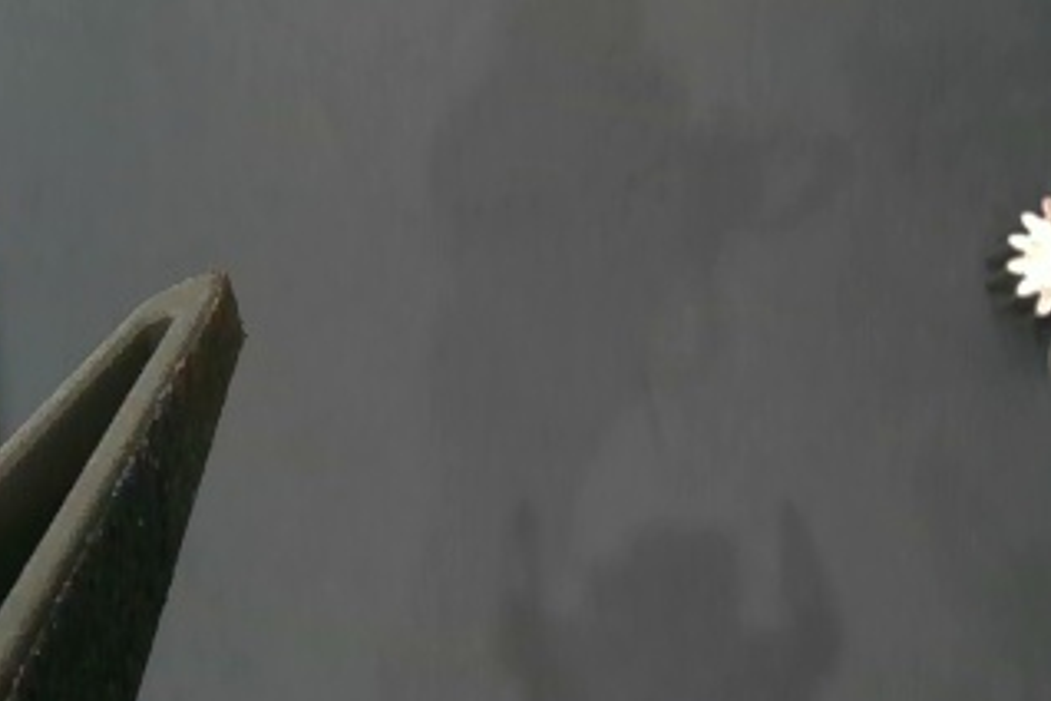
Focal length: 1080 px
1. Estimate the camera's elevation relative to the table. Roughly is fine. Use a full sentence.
The camera is 442 millimeters above the table.
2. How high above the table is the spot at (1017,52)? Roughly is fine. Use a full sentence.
Measured up from the table, the spot at (1017,52) is at 0 millimeters.
